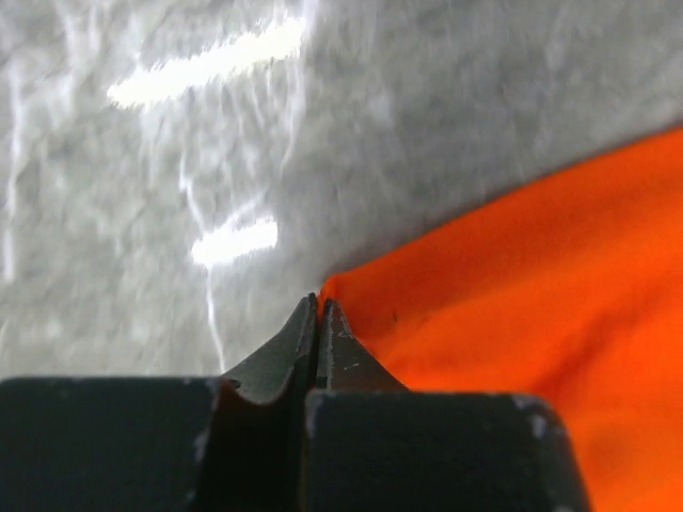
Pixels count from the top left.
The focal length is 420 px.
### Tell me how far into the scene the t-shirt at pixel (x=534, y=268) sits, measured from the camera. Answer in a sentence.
The t-shirt at pixel (x=534, y=268) sits 5.7in from the camera.

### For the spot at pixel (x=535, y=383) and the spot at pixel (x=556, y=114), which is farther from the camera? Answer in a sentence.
As for the spot at pixel (x=535, y=383) and the spot at pixel (x=556, y=114), the farther away is the spot at pixel (x=535, y=383).

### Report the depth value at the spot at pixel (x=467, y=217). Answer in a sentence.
The depth of the spot at pixel (x=467, y=217) is 5.7in.

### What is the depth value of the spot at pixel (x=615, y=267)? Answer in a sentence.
The spot at pixel (x=615, y=267) has a depth from the camera of 5.6in.

